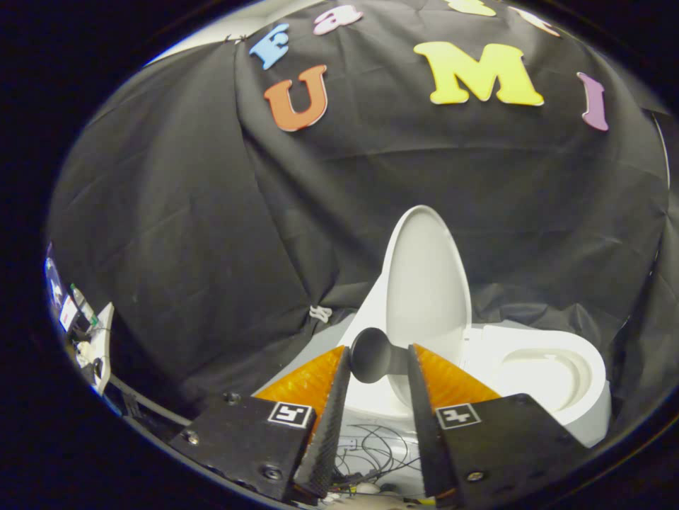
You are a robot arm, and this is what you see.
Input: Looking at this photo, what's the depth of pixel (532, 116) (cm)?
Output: 39.0 centimeters
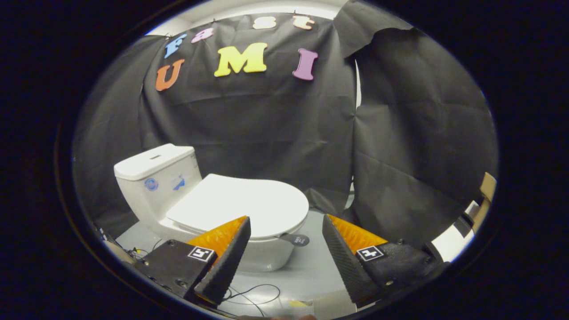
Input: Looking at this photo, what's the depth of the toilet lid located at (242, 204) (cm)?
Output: 44.1 centimeters
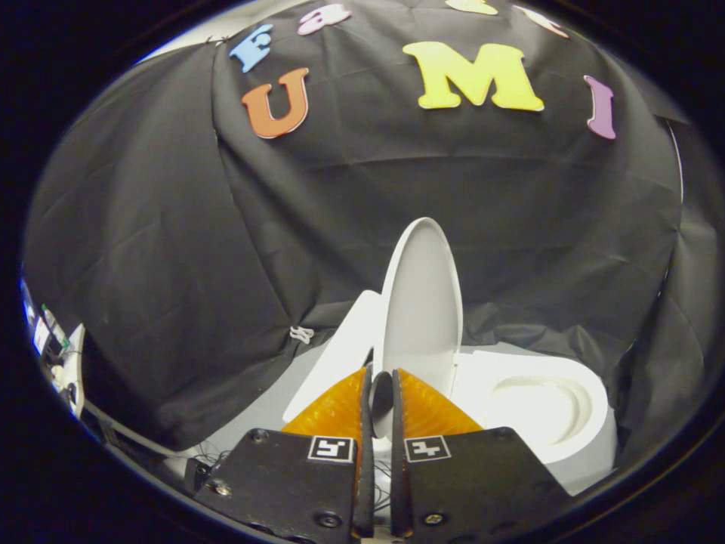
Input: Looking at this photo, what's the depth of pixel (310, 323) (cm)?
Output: 125.6 centimeters
